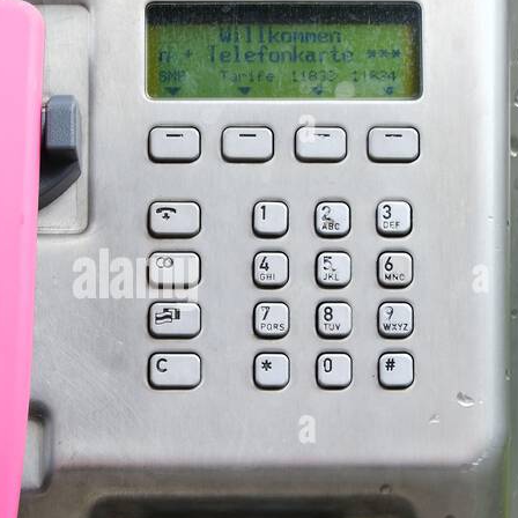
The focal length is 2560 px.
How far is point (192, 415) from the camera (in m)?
0.945
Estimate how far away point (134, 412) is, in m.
0.946
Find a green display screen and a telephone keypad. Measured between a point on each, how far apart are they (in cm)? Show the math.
Green display screen: at (281, 52), depth ~ 95.5 cm
Telephone keypad: at (276, 267), depth ~ 94.8 cm
Gap across the image ~ 8.1 cm
Depth gap = 95.5 - 94.8 = 0.7 cm
Straight-line distance = sqrt(gap across the image**2 + depth gap**2) = sqrt(8.1**2 + 0.7**2) = 8.1 cm
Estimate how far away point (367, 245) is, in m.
0.949
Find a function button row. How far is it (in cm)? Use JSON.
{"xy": [265, 143], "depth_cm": 95.0}
